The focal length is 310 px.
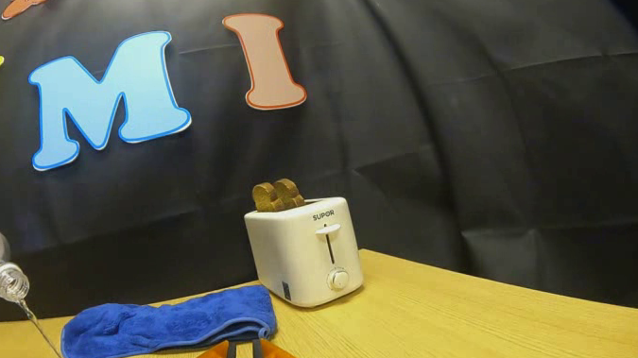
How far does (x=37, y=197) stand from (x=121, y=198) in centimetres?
20.1

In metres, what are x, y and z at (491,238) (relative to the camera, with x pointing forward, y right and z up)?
(0.550, 0.370, -0.122)

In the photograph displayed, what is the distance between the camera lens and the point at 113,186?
1.657 ft

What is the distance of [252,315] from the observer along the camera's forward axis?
33.5cm

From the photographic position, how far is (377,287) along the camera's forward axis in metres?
0.444

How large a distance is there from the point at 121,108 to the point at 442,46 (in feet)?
2.420

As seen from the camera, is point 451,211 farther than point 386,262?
Yes

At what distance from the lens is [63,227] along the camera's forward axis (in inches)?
17.43

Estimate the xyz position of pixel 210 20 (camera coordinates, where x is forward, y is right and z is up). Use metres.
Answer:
(0.672, -0.253, 0.497)

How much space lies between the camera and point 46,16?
1.529 feet

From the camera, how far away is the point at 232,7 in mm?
712

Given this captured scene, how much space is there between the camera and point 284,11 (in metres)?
0.788

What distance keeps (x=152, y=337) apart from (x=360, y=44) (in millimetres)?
883

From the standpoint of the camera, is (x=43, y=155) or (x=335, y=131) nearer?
(x=43, y=155)

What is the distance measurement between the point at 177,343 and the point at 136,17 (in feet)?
2.789

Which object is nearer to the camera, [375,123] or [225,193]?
[225,193]

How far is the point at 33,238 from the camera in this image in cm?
40.4

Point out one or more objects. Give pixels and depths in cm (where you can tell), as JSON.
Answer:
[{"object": "white toaster", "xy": [304, 251], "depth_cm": 40.5}, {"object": "blue towel", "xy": [169, 321], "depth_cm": 34.6}, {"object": "table", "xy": [486, 357]}]
